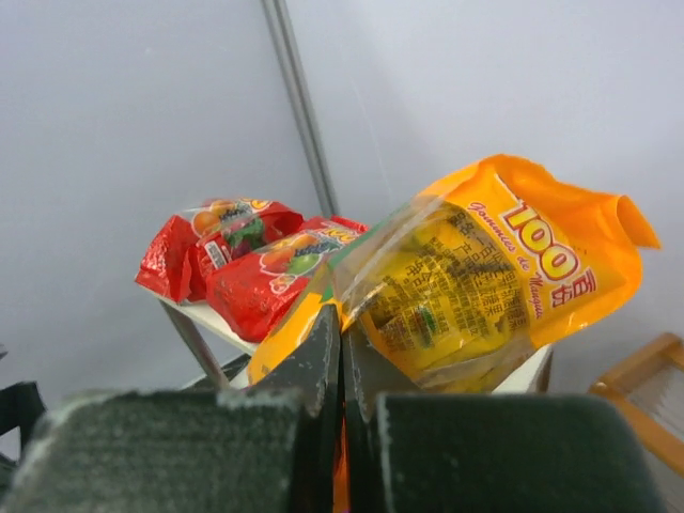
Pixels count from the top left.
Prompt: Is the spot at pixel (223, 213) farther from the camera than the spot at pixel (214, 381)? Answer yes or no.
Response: no

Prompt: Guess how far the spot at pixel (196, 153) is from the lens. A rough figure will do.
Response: 29 inches or so.

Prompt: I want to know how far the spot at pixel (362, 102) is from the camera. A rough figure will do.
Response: Maybe 25 inches.

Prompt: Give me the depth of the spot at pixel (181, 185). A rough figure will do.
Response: About 29 inches from the camera.

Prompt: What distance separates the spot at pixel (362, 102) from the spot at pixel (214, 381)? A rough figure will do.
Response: Around 20 inches.

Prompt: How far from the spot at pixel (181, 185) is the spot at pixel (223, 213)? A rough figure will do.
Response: My estimate is 11 inches.

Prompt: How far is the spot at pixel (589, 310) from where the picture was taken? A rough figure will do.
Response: Roughly 6 inches.

